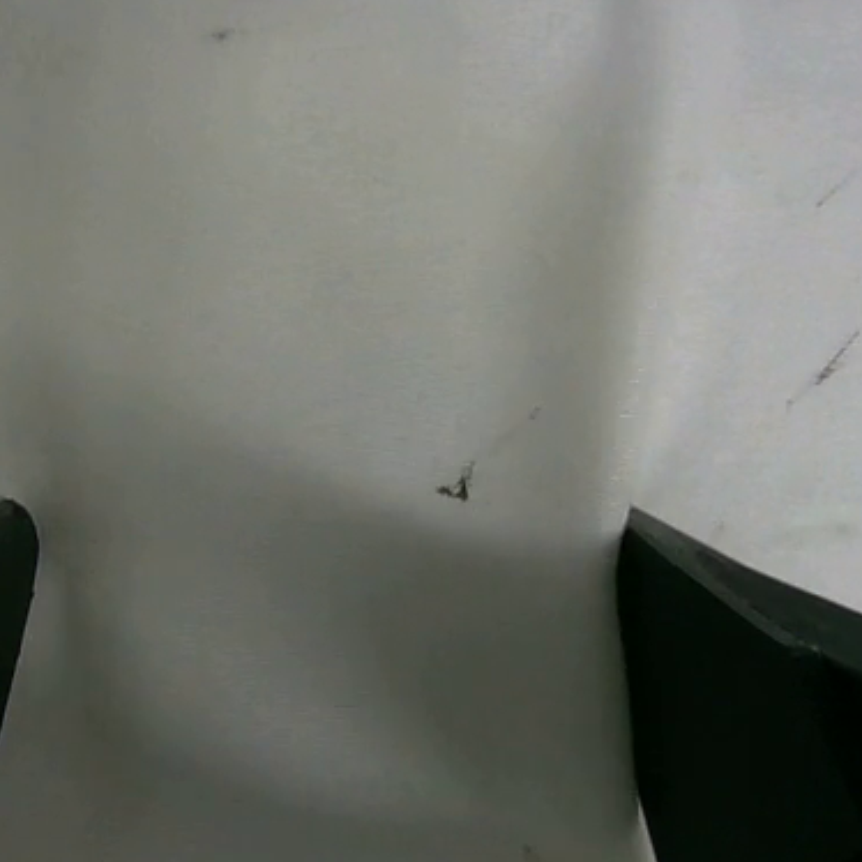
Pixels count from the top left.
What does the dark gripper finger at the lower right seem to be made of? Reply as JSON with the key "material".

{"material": "plastic or rubber"}

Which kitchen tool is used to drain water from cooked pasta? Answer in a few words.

A colander

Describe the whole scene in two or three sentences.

A plain, pale grey surface fills most of the view, with a few dark scuffs and soft shadows across it. Two black gripper fingers poke in from the lower left and lower right edges. Nothing appears to be held between them.

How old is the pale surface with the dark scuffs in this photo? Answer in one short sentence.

The photo can't show how old the surface is.

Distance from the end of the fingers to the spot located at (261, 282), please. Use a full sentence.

The spot located at (261, 282) lies roughly 4.2 cm from the fingertips.

